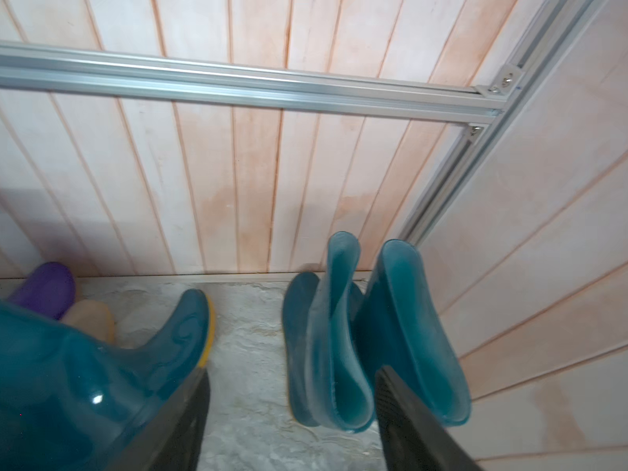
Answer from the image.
1. The spot at pixel (398, 282) is how far from the camera? No need to be exact. Tell me briefly.
Depth: 289mm.
2. Judge whether the spot at pixel (269, 411) lies more than 1000mm away from the camera.
no
3. Estimate depth: the spot at pixel (277, 314). No need to be exact. Tell me briefly.
Roughly 521mm.
